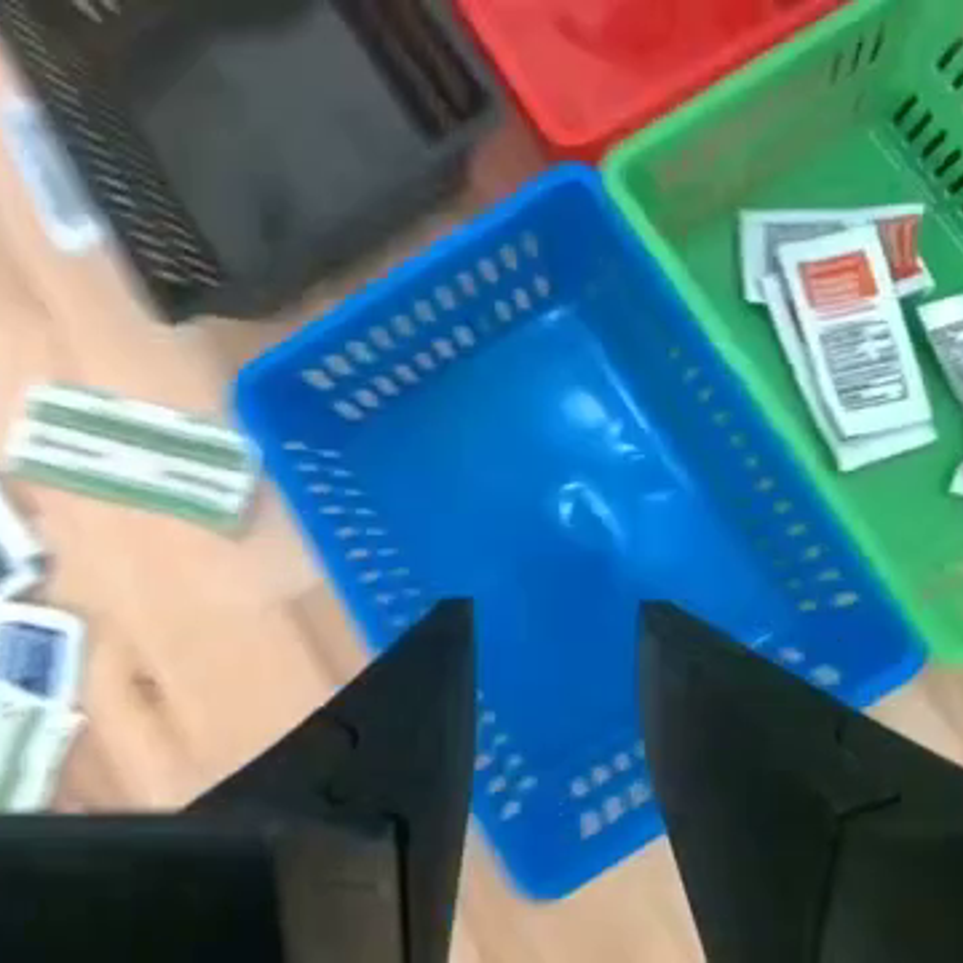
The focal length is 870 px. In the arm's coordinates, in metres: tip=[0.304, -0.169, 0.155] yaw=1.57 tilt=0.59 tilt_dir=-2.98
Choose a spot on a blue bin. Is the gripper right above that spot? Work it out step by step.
Blue bin: pixel (552, 482)
Where the gripper would land: (564, 659)
Gap right in the image ≈ -0.002 m
Gap up in the image ≈ 0.054 m
Image right, in the arm's axes = (cos(yaw), sin(yaw)) = (cos(1.57), sin(1.57)) = (0.001, 1.000)
Image up, in the arm's axes = (-sin(yaw), cos(yaw)) = (-1.000, 0.001)
Move = gap right × image right + gap up × image up = -0.002 × (0.001, 1.000) + 0.054 × (-1.000, 0.001) = (-0.054, -0.002) m
Goal = tip + move = (0.304, -0.169) + (-0.054, -0.002) = (0.250, -0.171) m
Length of the move = √((-0.054)² + (-0.002)²) = 0.054 m
Lined up (within 0.02 m)? 0.054 ≥ 0.02, so no
